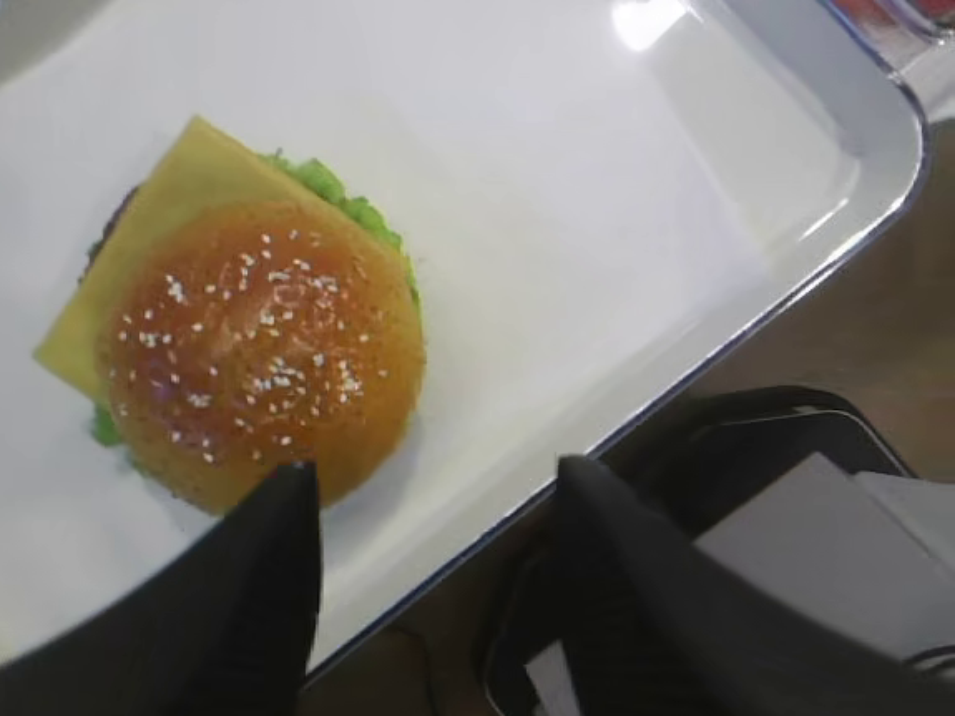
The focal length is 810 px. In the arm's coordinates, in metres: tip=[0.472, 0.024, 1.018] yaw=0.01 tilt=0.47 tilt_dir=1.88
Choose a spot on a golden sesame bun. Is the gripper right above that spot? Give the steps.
Golden sesame bun: pixel (261, 356)
Spot straight below the gripper: (493, 476)
Offset right in the image ≈ -0.056 m
Offset up in the image ≈ 0.037 m
Image right, in the arm's axes = (cos(yaw), sin(yaw)) = (cos(0.01), sin(0.01)) = (1.000, 0.010)
Image up, in the arm's axes = (-sin(yaw), cos(yaw)) = (-0.010, 1.000)
Move = offset right × image right + offset up × image up = -0.056 × (1.000, 0.010) + 0.037 × (-0.010, 1.000) = (-0.056, 0.036) m
New position = tip + move = (0.472, 0.024) + (-0.056, 0.036) = (0.416, 0.060) m
Length of the move = √((-0.056)² + 0.036²) = 0.067 m
Lined up (within 0.02 m)? 0.067 ≥ 0.02, so no
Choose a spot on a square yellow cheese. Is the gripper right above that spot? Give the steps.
Square yellow cheese: pixel (143, 218)
Spot straight below the gripper: (493, 476)
Offset right in the image ≈ -0.101 m
Offset up in the image ≈ 0.081 m
Image right, in the arm's axes = (cos(yaw), sin(yaw)) = (cos(0.01), sin(0.01)) = (1.000, 0.010)
Image up, in the arm's axes = (-sin(yaw), cos(yaw)) = (-0.010, 1.000)
Move = offset right × image right + offset up × image up = -0.101 × (1.000, 0.010) + 0.081 × (-0.010, 1.000) = (-0.102, 0.080) m
New position = tip + move = (0.472, 0.024) + (-0.102, 0.080) = (0.370, 0.104) m
Length of the move = √((-0.102)² + 0.080²) = 0.130 m
Lined up (within 0.02 m)? 0.130 ≥ 0.02, so no
